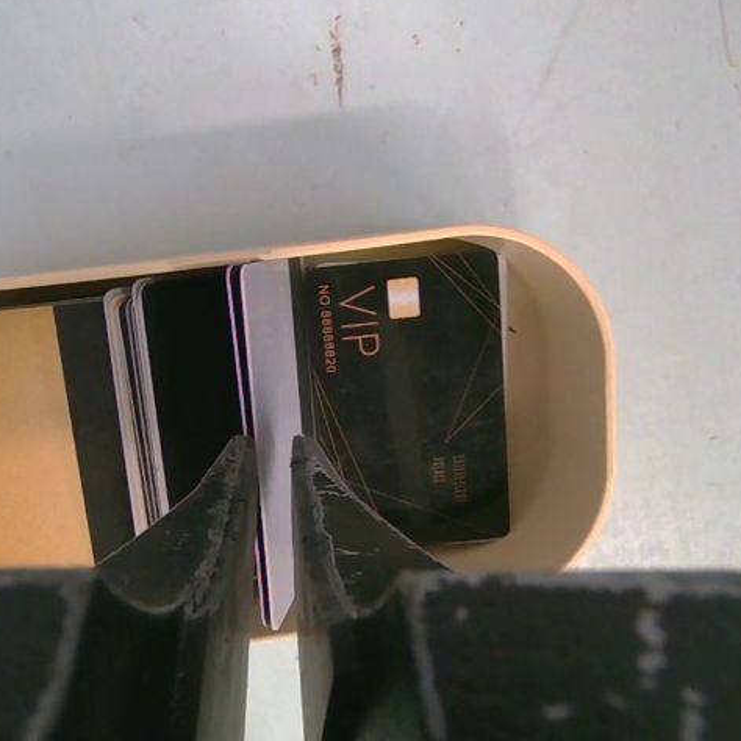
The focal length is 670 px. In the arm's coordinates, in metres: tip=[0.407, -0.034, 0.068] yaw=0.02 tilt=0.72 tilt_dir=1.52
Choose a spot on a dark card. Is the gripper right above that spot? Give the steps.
Dark card: pixel (402, 315)
Going straight down, the gripper lands at: (263, 395)
Error right in the picture ≈ 0.036 m
Error up in the picture ≈ 0.027 m
Picture right, in the arm's axes = (cos(yaw), sin(yaw)) = (cos(0.02), sin(0.02)) = (1.000, 0.020)
Picture up, in the arm's axes = (-sin(yaw), cos(yaw)) = (-0.020, 1.000)
Move = error right * picture right + error up * picture up = 0.036 * (1.000, 0.020) + 0.027 * (-0.020, 1.000) = (0.035, 0.028) m
Target = tip + move = (0.407, -0.034) + (0.035, 0.028) = (0.442, -0.006) m
Length of the move = sqrt(0.035^2 + 0.028^2) = 0.045 m
Lined up (within 0.02 m)? 0.045 >= 0.02, so no
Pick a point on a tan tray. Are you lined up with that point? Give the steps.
Tan tray: pixel (560, 338)
Going straight down, the gripper lands at: (263, 395)
Error right in the picture ≈ 0.082 m
Error up in the picture ≈ 0.019 m
Picture right, in the arm's axes = (cos(yaw), sin(yaw)) = (cos(0.02), sin(0.02)) = (1.000, 0.020)
Picture up, in the arm's axes = (-sin(yaw), cos(yaw)) = (-0.020, 1.000)
Move = error right * picture right + error up * picture up = 0.082 * (1.000, 0.020) + 0.019 * (-0.020, 1.000) = (0.082, 0.021) m
Target = tip + move = (0.407, -0.034) + (0.082, 0.021) = (0.489, -0.013) m
Length of the move = sqrt(0.082^2 + 0.021^2) = 0.085 m
Lined up (within 0.02 m)? 0.085 >= 0.02, so no
